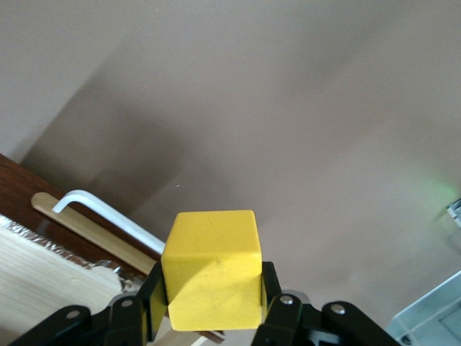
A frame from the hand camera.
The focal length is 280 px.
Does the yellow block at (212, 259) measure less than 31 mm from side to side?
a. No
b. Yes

a. No

